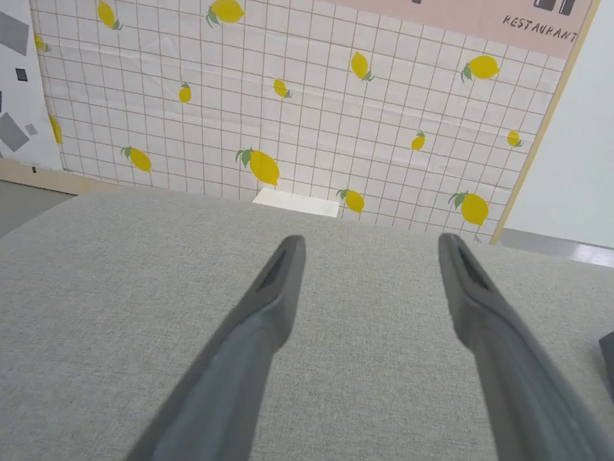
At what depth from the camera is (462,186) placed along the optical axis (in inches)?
34.50

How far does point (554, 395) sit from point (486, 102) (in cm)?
87.4

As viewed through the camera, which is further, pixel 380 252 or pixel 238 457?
pixel 380 252

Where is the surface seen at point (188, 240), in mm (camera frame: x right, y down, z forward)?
(-117, 9, 361)

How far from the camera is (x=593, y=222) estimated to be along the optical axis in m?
1.041

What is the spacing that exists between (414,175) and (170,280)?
28.73 inches

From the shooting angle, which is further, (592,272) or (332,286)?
(592,272)

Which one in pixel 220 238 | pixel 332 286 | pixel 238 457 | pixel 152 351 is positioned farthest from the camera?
pixel 220 238

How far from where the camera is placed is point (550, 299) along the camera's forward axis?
0.325 meters

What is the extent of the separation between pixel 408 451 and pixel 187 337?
0.535 feet

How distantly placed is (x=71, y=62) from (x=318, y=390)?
1.029m

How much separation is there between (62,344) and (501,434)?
27.5 centimetres

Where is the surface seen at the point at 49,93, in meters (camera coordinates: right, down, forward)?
(-0.662, -0.354, 0.945)

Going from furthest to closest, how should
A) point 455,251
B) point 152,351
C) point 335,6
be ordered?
point 335,6 > point 152,351 > point 455,251

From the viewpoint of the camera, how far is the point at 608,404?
220 mm

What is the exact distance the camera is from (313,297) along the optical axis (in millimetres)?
296

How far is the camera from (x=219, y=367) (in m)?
0.072

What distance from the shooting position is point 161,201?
0.440m

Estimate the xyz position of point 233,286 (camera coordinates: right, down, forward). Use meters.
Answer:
(-0.062, 0.047, 0.302)

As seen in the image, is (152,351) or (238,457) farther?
(152,351)

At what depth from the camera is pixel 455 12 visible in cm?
68.6

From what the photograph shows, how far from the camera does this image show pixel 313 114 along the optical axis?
33.63 inches

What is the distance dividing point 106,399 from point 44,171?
3.637 ft
